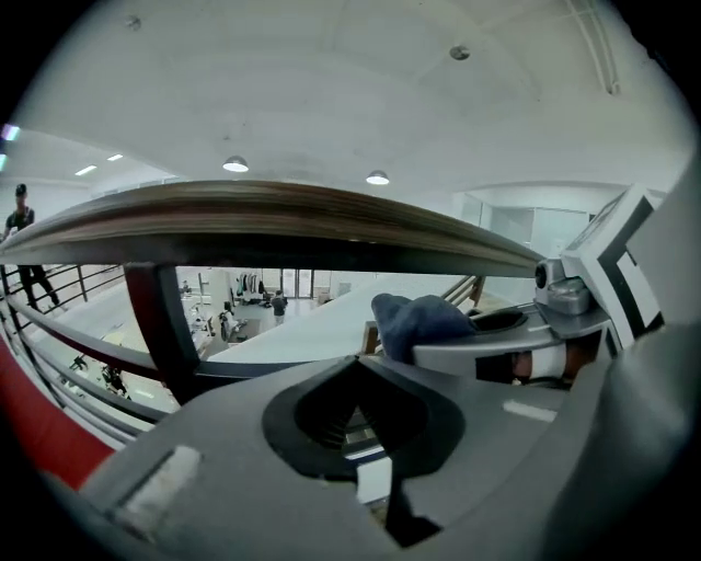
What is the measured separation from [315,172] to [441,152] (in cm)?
408.3

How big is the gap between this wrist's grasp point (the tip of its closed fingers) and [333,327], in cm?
190.9

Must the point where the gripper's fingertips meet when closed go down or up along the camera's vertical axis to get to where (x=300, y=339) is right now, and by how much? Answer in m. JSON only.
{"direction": "down", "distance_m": 0.720}

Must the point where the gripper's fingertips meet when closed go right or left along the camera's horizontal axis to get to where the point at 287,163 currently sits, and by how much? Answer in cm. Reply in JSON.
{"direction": "left", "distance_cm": 208.8}

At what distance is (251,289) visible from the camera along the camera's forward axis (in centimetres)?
685.9

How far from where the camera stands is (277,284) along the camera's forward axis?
762.3 centimetres

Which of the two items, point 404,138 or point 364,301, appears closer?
point 364,301

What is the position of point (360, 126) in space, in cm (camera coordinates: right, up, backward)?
(20.3, 330.4, -294.6)

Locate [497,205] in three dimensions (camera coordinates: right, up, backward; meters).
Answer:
(3.795, 1.791, -3.263)

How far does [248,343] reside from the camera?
1.673 meters

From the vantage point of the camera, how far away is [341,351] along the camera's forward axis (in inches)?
79.25

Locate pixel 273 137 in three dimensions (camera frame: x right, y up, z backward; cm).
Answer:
(-199.4, 347.8, -323.0)

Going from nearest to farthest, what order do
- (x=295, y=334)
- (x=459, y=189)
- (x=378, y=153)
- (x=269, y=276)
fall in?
(x=295, y=334)
(x=459, y=189)
(x=378, y=153)
(x=269, y=276)

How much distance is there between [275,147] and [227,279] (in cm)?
588.4

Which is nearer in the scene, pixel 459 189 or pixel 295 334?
pixel 295 334

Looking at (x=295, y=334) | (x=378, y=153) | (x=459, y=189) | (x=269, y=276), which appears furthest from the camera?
(x=269, y=276)

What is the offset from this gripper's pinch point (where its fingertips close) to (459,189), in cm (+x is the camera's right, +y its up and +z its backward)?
(214.4, 176.0, -262.7)

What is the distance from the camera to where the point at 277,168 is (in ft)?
15.601

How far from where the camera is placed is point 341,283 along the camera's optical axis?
8.362 metres

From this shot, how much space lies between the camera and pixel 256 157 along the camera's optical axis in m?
3.961

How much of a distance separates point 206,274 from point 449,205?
9.362 m

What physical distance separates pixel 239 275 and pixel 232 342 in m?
3.995

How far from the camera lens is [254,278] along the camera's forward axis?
685.9cm

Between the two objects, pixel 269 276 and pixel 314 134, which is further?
pixel 269 276

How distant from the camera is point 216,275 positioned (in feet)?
20.405

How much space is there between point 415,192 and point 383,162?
134.3cm

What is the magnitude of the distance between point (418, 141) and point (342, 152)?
2077 millimetres
